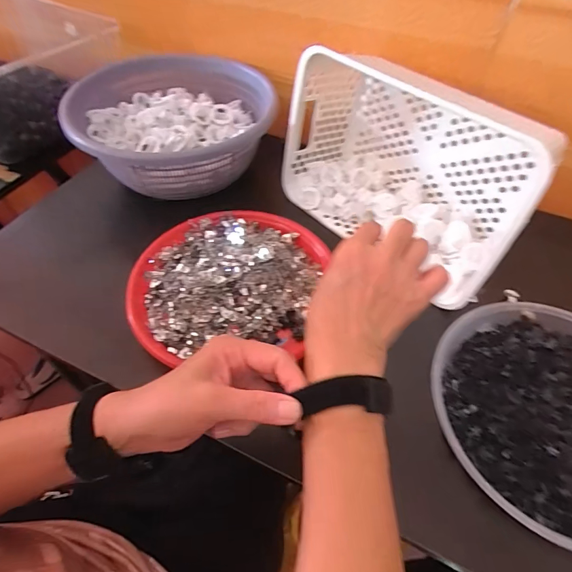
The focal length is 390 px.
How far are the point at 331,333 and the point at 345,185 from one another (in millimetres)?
334

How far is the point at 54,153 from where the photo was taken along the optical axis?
59.8 cm

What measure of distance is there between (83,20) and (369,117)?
0.479 m

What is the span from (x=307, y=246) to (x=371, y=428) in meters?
0.294

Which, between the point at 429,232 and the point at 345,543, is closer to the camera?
the point at 345,543

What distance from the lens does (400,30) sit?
50.1cm

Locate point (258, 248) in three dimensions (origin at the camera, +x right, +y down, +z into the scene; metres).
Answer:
(-0.033, -0.045, 0.465)

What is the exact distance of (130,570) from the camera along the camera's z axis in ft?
1.143

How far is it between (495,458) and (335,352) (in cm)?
19.9

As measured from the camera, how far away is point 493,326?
0.434m

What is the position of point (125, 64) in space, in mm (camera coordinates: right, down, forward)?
(-238, -328, 577)

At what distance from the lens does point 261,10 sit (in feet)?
1.808

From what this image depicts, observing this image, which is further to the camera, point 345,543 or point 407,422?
point 407,422

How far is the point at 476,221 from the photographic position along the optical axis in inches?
19.85

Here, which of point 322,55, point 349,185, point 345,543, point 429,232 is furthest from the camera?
point 349,185

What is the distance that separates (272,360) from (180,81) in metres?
0.533

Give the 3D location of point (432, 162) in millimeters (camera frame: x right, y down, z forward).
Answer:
(194, -165, 517)

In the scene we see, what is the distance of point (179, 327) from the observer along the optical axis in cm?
41.6

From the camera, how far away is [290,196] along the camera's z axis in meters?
0.580

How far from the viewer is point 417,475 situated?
15.09 inches

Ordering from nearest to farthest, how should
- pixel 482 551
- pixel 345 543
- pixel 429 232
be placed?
pixel 345 543, pixel 482 551, pixel 429 232

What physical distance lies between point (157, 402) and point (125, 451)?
52 millimetres

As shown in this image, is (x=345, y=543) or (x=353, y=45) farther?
(x=353, y=45)
